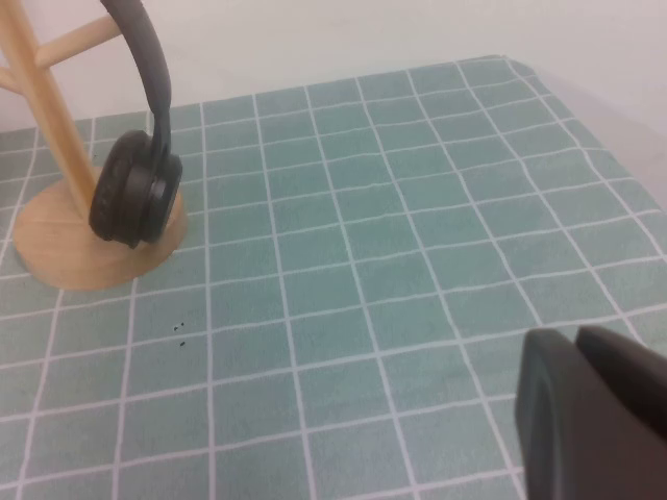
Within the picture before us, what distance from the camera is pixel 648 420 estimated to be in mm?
86

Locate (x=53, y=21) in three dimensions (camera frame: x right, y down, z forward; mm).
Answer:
(-209, -182, 488)

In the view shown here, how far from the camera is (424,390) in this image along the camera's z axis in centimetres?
31.0

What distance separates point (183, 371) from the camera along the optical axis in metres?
0.328

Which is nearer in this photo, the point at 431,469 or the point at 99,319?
the point at 431,469

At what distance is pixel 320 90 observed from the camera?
0.547 meters

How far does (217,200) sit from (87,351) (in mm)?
142

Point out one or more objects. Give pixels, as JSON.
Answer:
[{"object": "headphones", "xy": [132, 189]}]

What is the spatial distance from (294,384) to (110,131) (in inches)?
12.07

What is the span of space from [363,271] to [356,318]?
38 millimetres

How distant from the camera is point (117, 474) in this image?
28.6cm

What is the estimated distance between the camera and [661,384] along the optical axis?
0.090 metres

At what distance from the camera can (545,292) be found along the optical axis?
355 mm

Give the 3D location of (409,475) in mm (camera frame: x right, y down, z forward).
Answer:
(37, 96, 278)

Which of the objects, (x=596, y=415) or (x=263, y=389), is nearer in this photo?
(x=596, y=415)

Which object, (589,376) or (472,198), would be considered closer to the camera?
(589,376)

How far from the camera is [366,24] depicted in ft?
1.728

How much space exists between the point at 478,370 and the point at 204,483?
143mm
